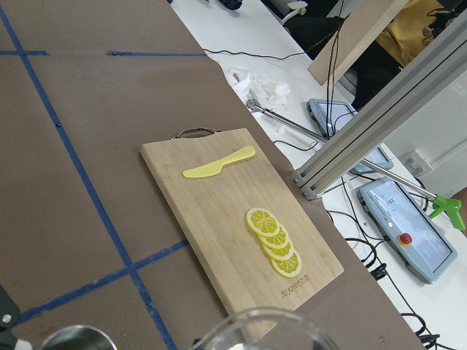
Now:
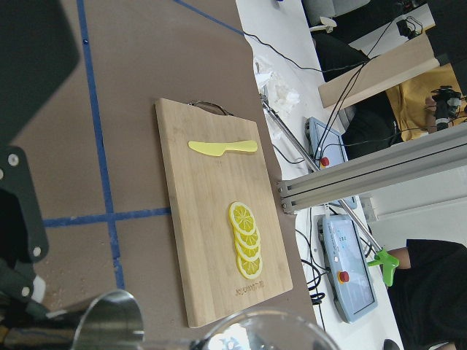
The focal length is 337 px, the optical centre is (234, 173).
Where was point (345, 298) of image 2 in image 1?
[416, 260]
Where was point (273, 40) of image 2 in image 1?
[244, 46]
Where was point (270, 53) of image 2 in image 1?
[245, 59]
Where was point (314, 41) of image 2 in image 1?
[287, 28]
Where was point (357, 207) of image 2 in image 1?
[394, 165]
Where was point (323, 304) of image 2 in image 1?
[394, 274]
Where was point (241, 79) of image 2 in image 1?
[219, 95]
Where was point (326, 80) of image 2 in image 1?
[313, 58]
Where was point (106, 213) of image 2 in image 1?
[125, 266]
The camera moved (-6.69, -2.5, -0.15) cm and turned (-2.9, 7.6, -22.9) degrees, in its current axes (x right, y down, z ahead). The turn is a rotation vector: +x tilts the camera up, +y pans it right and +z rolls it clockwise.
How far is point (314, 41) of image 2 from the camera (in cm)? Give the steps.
In image 1: (287, 28)
Lens distortion: small
Corrected for the turn = (287, 28) rotated by (2.9, -7.6, 22.9) degrees = (299, 35)
Shift in x = 299 − 314 = -15 px
Pixels from centre = 299 − 234 = 65 px
Depth = (focal length × move right − pixels from centre × move ahead) ÷ shift = (337 × (-6.69) − 65 × (-0.15)) ÷ (-15) = (-2254.53 − (-9.75)) ÷ (-15) = -2244.78 ÷ (-15) = 149.7 cm
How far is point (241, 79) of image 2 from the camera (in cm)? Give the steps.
In image 1: (219, 95)
Lens distortion: small
Corrected for the turn = (219, 95) rotated by (2.9, -7.6, 22.9) degrees = (210, 68)
Shift in x = 210 − 241 = -31 px
Pixels from centre = 210 − 234 = -24 px
Depth = (focal length × move right − pixels from centre × move ahead) ÷ shift = (337 × (-6.69) − (-24) × (-0.15)) ÷ (-31) = (-2254.53 − 3.6) ÷ (-31) = -2258.13 ÷ (-31) = 72.8 cm
